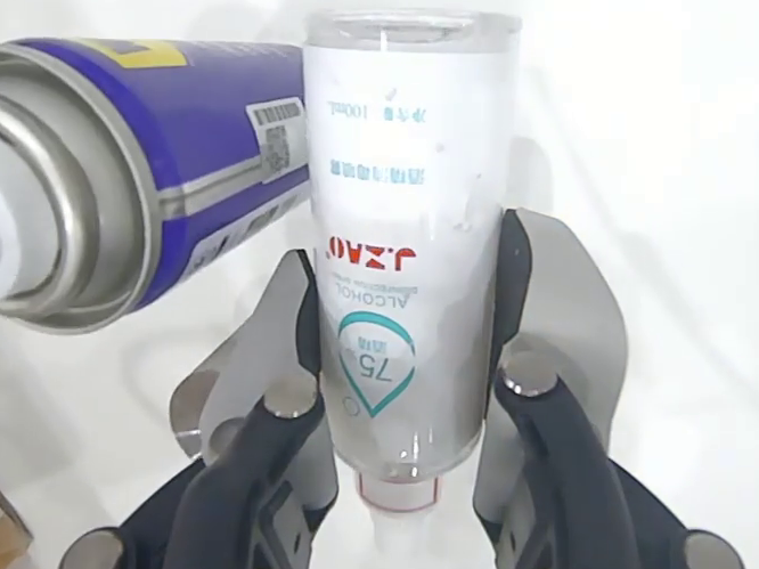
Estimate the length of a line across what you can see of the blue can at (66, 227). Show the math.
Real size ≈ 4.4 cm
Edges: (65, 334), (68, 39)
Size in pixels = sqrt((68 - 65)^2 + (334 - 39)^2) = 295 px
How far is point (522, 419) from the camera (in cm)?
8.0
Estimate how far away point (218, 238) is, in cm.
9.8
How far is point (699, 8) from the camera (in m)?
0.13
